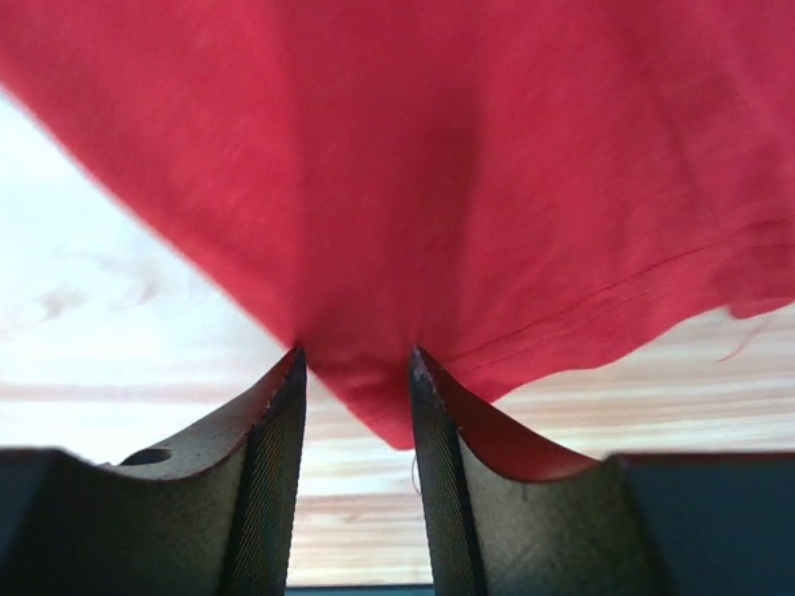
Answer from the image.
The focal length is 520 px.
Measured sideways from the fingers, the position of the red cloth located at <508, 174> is 37 mm to the right.
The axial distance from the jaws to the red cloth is 23 mm.
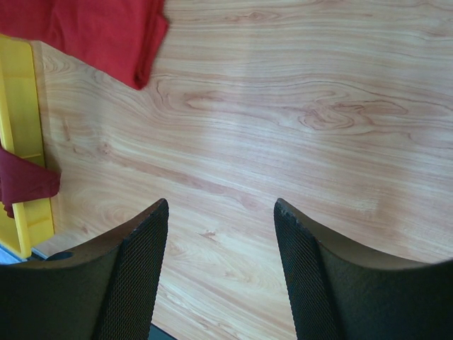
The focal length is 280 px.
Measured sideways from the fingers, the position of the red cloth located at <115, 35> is 121 mm to the left.
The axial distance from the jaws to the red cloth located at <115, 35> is 231 mm.
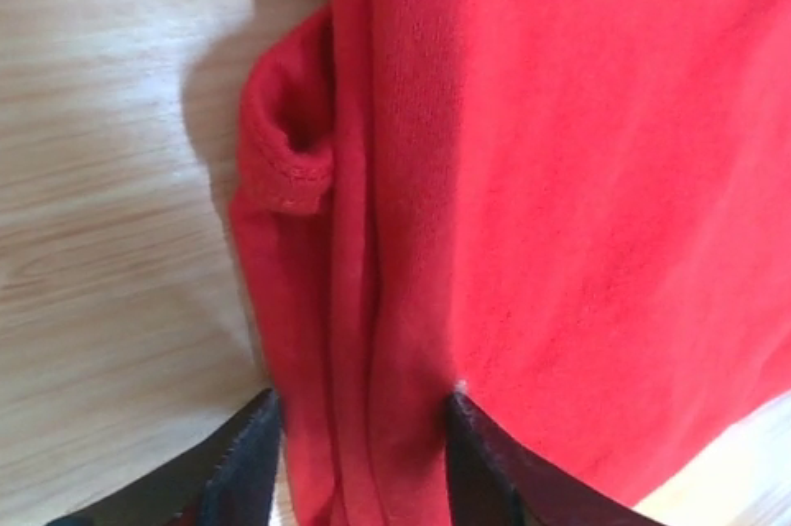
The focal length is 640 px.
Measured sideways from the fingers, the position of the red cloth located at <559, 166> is 43 mm to the right.
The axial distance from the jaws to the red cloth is 35 mm.
